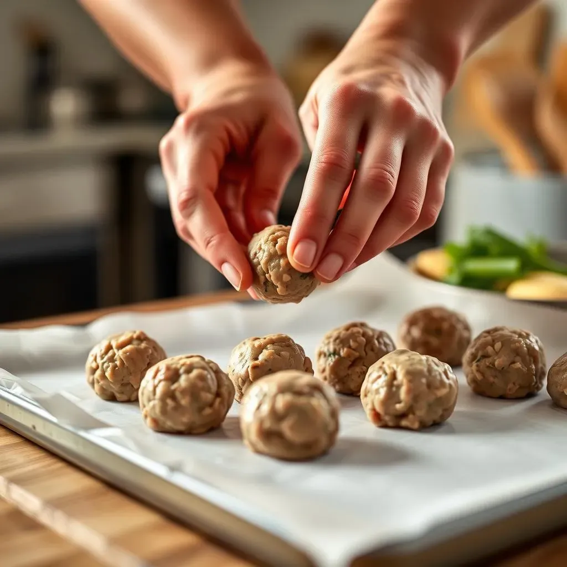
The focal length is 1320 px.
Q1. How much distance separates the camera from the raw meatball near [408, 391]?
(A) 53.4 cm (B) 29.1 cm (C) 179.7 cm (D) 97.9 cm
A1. (A)

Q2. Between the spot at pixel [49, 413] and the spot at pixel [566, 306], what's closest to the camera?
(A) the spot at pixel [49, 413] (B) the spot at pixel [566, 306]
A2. (A)

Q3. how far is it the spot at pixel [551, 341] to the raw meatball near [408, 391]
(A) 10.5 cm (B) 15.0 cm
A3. (B)

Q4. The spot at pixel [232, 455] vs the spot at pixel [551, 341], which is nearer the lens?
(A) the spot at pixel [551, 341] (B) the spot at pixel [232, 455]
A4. (B)

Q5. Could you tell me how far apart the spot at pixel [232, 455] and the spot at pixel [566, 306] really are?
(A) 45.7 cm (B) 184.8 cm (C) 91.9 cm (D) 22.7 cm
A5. (D)

